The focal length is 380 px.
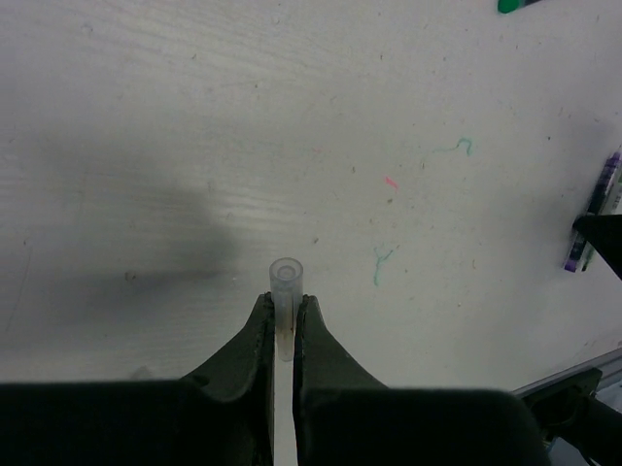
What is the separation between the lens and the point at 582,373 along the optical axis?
488mm

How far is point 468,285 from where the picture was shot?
0.28m

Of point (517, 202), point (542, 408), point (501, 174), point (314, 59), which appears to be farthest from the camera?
point (542, 408)

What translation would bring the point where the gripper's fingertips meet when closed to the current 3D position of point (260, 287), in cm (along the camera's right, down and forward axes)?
(-1.9, 0.1, 3.5)

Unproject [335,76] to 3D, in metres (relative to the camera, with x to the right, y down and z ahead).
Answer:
(0.008, -0.071, 0.168)

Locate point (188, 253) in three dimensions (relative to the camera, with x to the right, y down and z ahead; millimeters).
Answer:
(-54, 7, 157)

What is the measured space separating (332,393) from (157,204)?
5.12 inches

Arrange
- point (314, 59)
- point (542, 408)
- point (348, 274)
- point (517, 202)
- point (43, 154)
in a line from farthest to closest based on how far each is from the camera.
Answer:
point (542, 408), point (517, 202), point (348, 274), point (314, 59), point (43, 154)

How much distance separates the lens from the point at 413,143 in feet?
0.68

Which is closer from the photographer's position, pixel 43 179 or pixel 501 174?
pixel 43 179

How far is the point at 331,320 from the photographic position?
8.52 inches

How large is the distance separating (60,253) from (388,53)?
16.2 cm

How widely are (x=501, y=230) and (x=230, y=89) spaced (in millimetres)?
228

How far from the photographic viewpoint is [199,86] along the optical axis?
0.456 ft

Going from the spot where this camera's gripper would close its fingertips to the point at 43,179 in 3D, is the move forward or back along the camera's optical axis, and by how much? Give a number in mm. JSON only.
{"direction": "back", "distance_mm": 26}

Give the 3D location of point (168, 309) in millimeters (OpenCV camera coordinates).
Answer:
(-63, 31, 160)

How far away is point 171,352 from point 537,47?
277 millimetres

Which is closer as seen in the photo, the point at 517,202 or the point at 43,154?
the point at 43,154

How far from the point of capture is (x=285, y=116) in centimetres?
16.1

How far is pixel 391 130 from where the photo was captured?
0.639ft

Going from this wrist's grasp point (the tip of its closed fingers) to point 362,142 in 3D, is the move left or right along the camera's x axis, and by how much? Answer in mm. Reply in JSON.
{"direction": "right", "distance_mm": 31}

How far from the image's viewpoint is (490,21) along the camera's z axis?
20.8 cm

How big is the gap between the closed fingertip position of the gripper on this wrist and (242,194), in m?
0.05

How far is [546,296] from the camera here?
36.8 centimetres

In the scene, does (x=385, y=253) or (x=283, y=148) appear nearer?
(x=283, y=148)

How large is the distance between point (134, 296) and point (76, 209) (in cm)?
4.1

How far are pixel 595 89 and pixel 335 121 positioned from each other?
24.7cm
